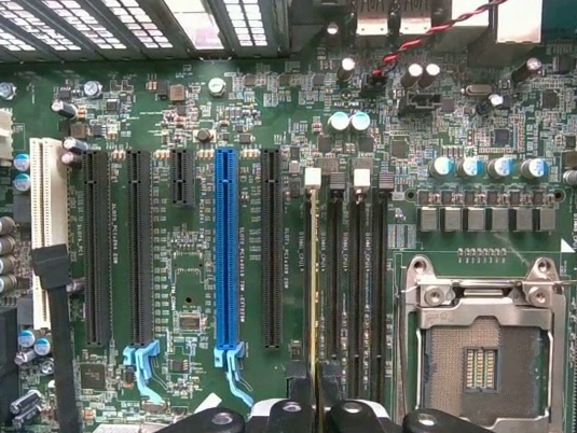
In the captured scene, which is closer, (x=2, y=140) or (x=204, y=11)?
(x=204, y=11)

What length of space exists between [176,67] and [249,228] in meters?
0.082

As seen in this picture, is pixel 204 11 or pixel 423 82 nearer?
pixel 204 11

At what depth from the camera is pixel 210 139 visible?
0.196 m

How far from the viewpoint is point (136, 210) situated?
193mm

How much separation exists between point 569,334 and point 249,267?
0.150 metres

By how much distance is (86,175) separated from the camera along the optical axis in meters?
0.190

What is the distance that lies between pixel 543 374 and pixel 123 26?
232 millimetres

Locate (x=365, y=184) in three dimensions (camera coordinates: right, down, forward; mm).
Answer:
(31, -13, 174)

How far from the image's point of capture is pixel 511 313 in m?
0.188

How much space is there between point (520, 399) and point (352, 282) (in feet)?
0.307

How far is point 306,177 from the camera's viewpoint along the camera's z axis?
0.576ft

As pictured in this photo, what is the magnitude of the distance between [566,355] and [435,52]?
0.151m

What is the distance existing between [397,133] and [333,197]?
4.3 centimetres

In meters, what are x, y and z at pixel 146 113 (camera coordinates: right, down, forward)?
(-0.066, -0.048, 0.197)

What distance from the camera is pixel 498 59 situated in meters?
0.181

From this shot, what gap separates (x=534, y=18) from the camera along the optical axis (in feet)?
0.531

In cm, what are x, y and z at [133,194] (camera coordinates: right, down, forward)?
(-7.0, -1.0, 19.2)

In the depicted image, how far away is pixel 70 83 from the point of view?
0.650 ft

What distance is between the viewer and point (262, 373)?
0.198 meters

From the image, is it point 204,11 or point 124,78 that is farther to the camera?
point 124,78
